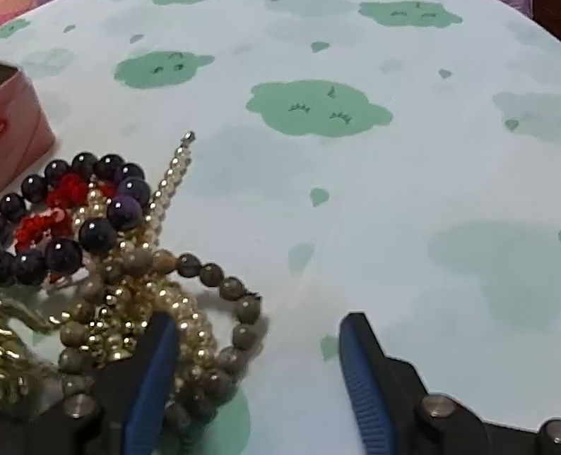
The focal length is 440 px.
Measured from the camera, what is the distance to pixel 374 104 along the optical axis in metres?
0.202

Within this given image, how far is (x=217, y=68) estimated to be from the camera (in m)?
0.238

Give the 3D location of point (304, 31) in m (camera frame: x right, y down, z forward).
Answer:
(0.016, -0.125, 0.256)

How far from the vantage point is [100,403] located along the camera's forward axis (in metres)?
0.077

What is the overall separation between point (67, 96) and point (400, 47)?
20.9 cm

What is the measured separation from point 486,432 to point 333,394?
5.5 centimetres

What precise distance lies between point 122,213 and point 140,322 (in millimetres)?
43

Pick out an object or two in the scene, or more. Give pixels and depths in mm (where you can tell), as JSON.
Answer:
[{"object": "grey-brown bead bracelet", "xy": [224, 298]}, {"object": "pearl strand", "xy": [167, 185]}, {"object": "cloud-print tablecloth", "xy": [408, 227], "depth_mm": 154}]

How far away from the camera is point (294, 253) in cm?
15.3

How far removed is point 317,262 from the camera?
149 mm

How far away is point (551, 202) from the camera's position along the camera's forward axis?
149mm

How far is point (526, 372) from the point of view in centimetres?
11.0

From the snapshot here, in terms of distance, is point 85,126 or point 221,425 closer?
point 221,425

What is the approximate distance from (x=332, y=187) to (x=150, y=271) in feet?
0.256

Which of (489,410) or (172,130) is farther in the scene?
(172,130)

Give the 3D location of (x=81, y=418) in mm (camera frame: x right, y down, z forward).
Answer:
(-38, 37, 71)

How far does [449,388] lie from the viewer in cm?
11.3

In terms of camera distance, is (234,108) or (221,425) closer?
(221,425)
